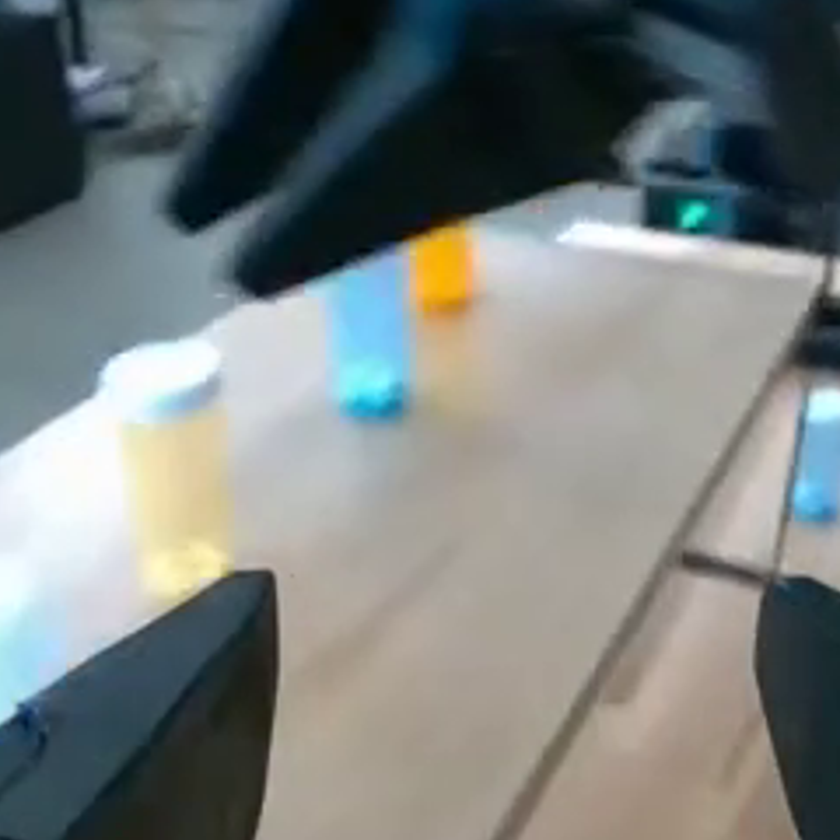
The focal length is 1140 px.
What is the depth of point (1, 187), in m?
3.248
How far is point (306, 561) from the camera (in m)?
0.295
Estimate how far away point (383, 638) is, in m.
0.269
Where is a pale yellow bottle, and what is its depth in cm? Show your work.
Location: (162, 376)
Opposite edges: (124, 475), (225, 466)
Size in pixels = √((225 − 124)² + (475 − 466)²) = 101 px
Physical size ≈ 2.4 cm
Distance = focal length × physical size / size in pixels = 1140 × 2.4 / 101 = 27.1 cm
